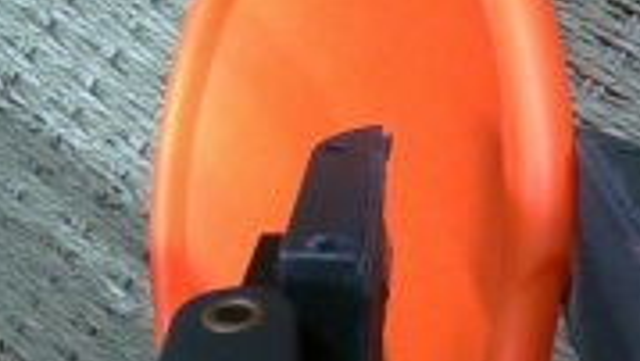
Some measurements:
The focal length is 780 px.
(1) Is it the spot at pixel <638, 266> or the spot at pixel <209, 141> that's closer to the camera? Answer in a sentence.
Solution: The spot at pixel <638, 266> is closer.
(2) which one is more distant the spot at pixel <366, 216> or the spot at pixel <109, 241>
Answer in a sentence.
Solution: The spot at pixel <109, 241> is further away.
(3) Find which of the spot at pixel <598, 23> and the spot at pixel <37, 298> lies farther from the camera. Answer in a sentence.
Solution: The spot at pixel <37, 298> is further away.
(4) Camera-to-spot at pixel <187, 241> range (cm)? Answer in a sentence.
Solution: The camera is 20.0 cm from the spot at pixel <187, 241>.
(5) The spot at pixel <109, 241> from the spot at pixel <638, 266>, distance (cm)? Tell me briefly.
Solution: approx 18.1 cm
